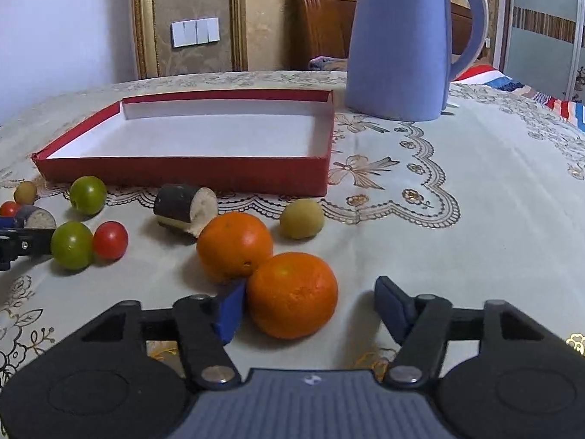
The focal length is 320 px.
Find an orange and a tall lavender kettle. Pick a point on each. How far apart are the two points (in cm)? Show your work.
Orange: pixel (293, 289), depth ~ 13.5 cm
Tall lavender kettle: pixel (400, 68), depth ~ 38.9 cm
Offset in the image plane ~ 25.1 cm
Depth offset = 38.9 - 13.5 = 25.4 cm
Total distance = sqrt(offset in the image plane**2 + depth offset**2) = sqrt(25.1**2 + 25.4**2) = 35.7 cm
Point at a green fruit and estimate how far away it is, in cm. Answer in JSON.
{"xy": [87, 190], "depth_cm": 21.9}
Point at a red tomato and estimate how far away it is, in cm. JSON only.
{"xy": [111, 239], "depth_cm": 18.1}
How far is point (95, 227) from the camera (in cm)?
21.7
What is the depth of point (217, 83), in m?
0.600
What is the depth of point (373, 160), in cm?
30.8
